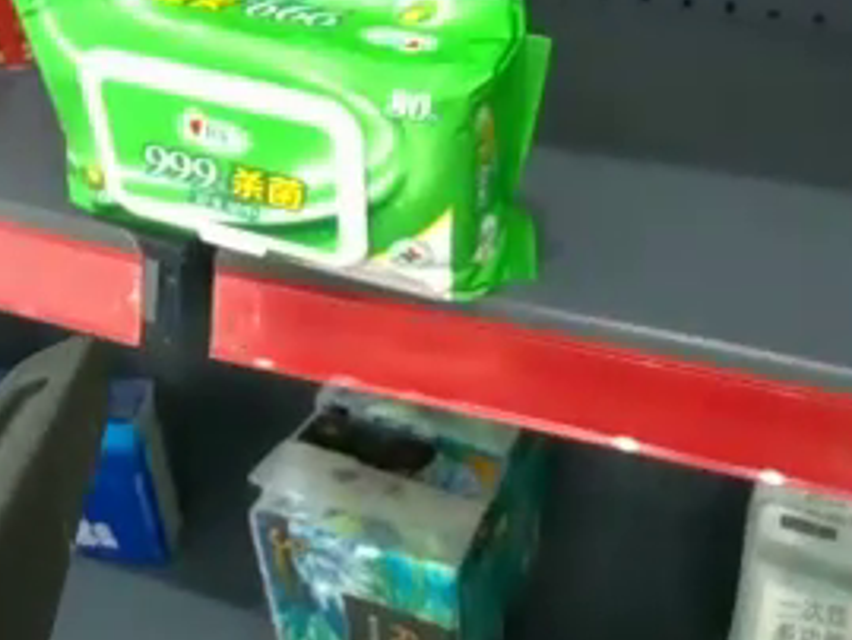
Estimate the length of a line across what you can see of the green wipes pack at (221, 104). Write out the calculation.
Real size ≈ 18.2 cm
Edges: (47, 78), (526, 151)
Size in the image = √((526 - 47)² + (151 - 78)²) = 485 px
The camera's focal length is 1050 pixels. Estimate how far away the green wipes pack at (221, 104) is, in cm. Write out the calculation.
Depth = focal length × real size / size in the image = 1050 × 18.2 / 485 = 39.4 cm
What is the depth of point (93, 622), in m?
0.782
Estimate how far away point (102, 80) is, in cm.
38.3
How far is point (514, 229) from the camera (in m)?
0.412
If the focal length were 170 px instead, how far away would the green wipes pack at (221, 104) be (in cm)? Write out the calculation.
Depth = focal length × real size / size in the image = 170 × 18.2 / 485 = 6.4 cm
